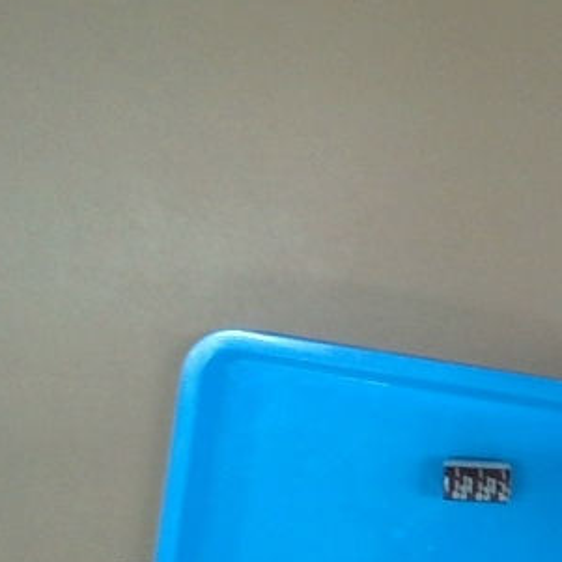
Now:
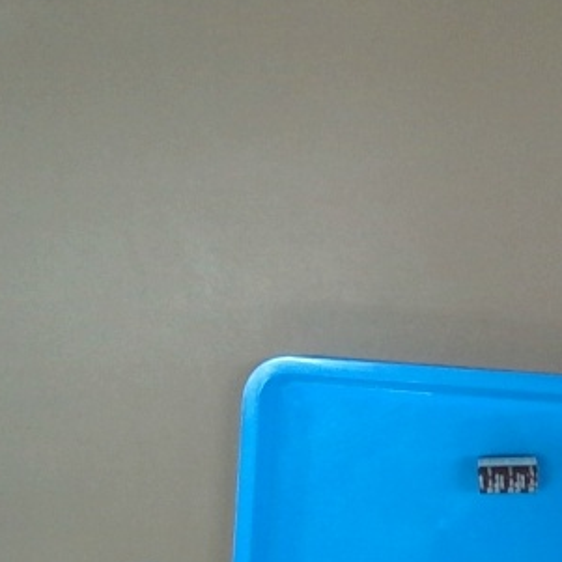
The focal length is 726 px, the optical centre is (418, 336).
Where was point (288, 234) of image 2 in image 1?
[251, 190]
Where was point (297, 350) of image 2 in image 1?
[249, 324]
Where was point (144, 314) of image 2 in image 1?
[76, 267]
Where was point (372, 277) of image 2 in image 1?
[342, 248]
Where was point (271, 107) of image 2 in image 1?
[244, 43]
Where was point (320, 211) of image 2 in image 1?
[289, 168]
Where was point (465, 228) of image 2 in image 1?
[453, 203]
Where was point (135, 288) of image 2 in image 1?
[67, 236]
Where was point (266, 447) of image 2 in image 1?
[204, 431]
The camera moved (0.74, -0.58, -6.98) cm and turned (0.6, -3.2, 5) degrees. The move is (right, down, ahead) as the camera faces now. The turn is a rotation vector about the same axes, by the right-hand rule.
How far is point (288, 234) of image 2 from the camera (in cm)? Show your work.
In image 1: (251, 190)
Lens distortion: small
Without the rotation = (251, 190) rotated by (-0.6, 3.2, -5) degrees = (282, 213)
Shift in y = 213 − 234 = -21 px
Pixels from centre = 213 − 336 = -123 px
Depth = (focal length × move down − pixels from centre × move ahead) / shift = (726 × (-0.58) − (-123) × (-6.98)) / (-21) = (-421.08 − 858.54) / (-21) = -1279.62 / (-21) = 60.9 cm
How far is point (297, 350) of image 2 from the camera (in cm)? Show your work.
In image 1: (249, 324)
Lens distortion: small
Without the rotation = (249, 324) rotated by (-0.6, 3.2, -5) degrees = (291, 345)
Shift in x = 291 − 297 = -6 px, too small to triangulate
Depth ≈ 60.7 cm
